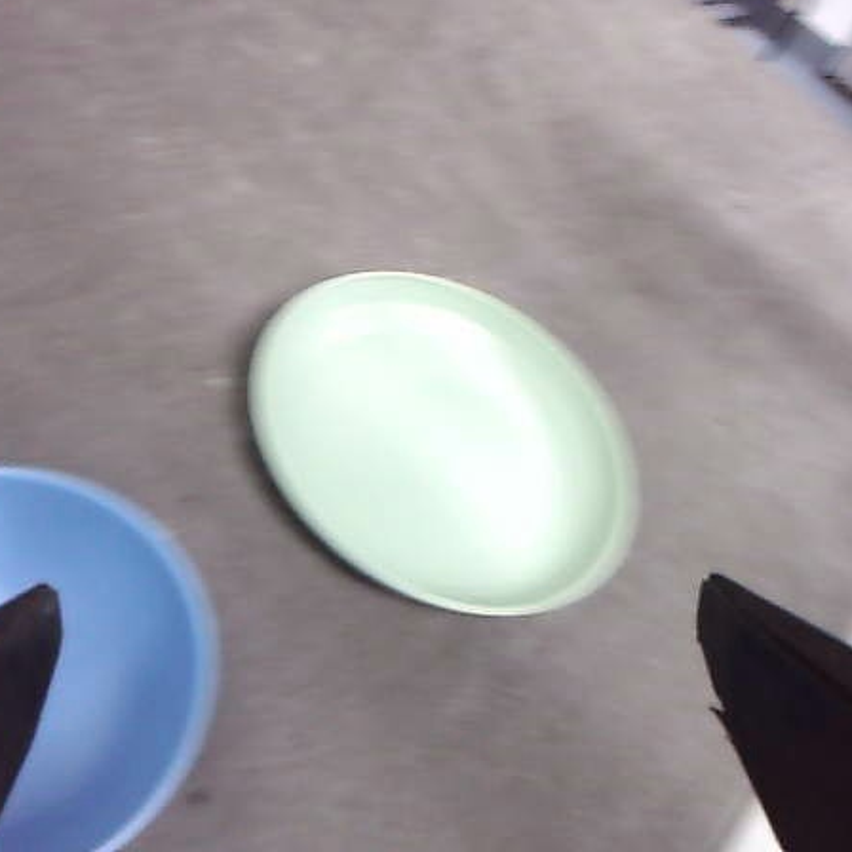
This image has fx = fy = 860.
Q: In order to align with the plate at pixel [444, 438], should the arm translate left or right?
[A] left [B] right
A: [B] right
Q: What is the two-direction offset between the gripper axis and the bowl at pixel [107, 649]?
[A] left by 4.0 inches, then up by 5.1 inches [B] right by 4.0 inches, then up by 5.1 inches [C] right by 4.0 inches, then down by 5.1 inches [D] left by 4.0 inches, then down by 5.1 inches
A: [D] left by 4.0 inches, then down by 5.1 inches
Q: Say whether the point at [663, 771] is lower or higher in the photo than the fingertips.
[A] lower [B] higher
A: [A] lower
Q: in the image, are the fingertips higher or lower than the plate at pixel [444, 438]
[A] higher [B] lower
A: [B] lower
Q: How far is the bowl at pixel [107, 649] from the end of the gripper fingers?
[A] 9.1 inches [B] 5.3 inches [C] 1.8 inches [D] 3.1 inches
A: [A] 9.1 inches
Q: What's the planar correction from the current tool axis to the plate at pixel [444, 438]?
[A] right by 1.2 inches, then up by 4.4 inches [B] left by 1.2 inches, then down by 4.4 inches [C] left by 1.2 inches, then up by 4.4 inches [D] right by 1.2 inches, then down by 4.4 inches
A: [D] right by 1.2 inches, then down by 4.4 inches
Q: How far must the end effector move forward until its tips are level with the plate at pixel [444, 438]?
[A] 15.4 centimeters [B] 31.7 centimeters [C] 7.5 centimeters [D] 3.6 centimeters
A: [B] 31.7 centimeters
